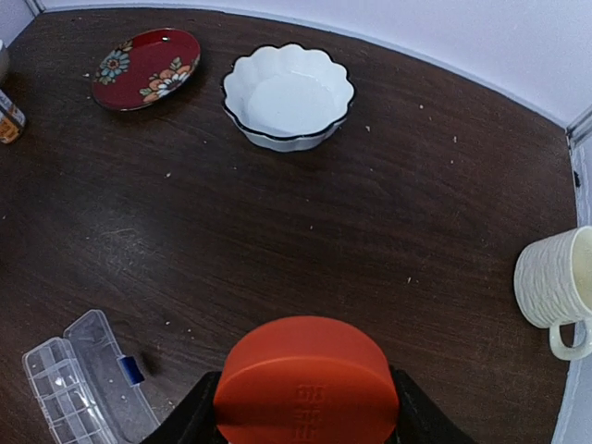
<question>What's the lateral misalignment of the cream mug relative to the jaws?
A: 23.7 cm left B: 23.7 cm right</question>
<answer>B</answer>
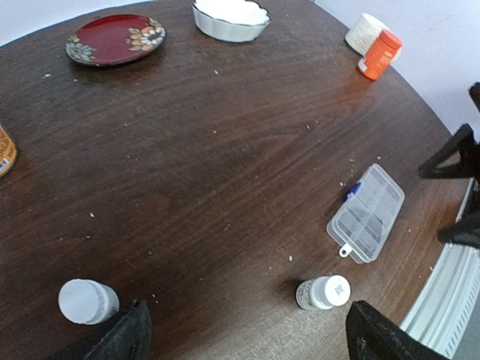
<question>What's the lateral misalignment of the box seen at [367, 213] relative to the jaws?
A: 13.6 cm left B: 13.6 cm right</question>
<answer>B</answer>
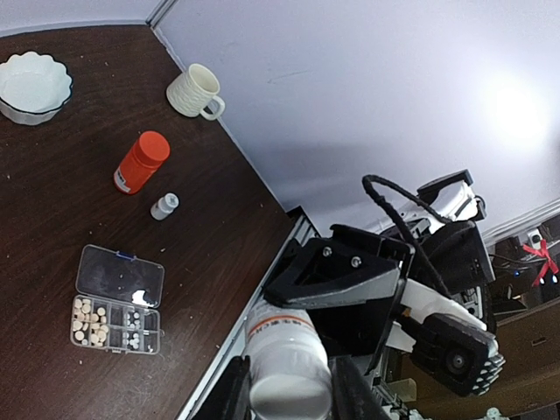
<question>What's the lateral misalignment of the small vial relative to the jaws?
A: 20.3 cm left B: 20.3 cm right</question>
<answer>A</answer>
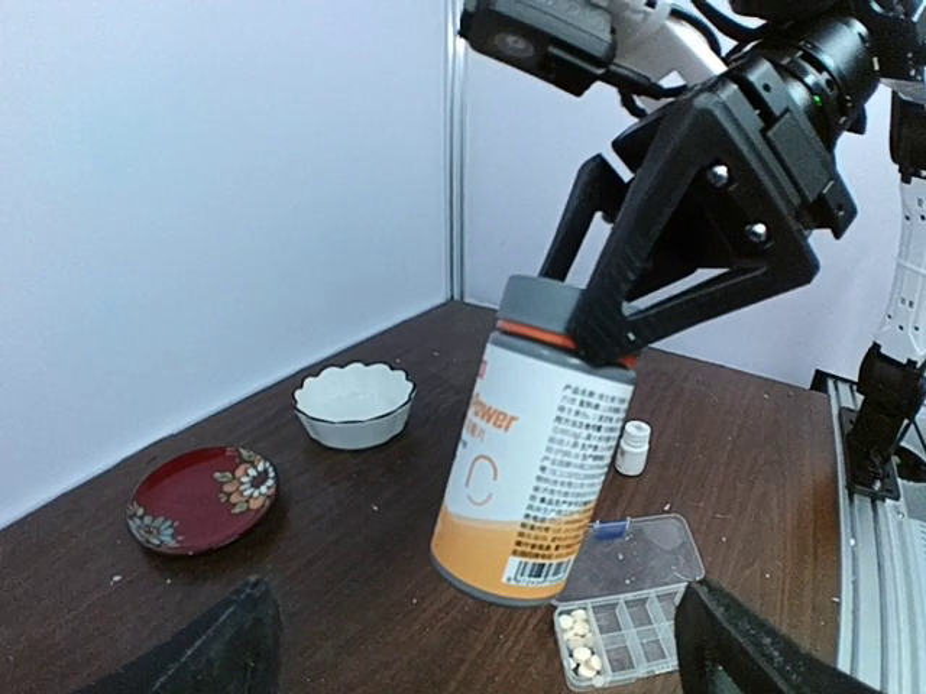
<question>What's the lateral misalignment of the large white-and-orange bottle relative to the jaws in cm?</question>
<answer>1.5 cm right.</answer>
